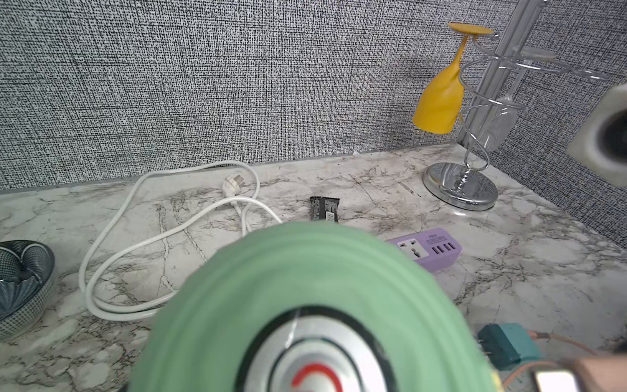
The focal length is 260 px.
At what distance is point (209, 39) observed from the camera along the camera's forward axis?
438 millimetres

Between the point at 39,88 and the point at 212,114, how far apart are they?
0.833ft

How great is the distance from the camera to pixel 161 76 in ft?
1.433

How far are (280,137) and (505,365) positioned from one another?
0.501m

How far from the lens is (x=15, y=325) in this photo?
21.8cm

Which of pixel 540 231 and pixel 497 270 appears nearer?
pixel 497 270

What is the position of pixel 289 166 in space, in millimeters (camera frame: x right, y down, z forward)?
(-52, -59, 560)

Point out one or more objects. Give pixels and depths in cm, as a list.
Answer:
- purple power strip (428,249): 37.5 cm
- teal cube charger (508,340): 28.8 cm

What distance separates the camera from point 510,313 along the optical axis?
0.348m

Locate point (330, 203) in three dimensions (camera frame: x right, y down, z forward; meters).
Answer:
(0.028, 0.013, 0.449)

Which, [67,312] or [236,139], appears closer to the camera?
[67,312]

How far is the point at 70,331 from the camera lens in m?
0.257

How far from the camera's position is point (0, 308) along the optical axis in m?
0.255

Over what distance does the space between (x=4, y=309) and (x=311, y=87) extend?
548 mm

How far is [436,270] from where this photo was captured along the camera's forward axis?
1.249 ft

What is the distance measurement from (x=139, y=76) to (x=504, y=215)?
2.292 ft

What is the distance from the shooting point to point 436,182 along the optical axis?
0.545 m
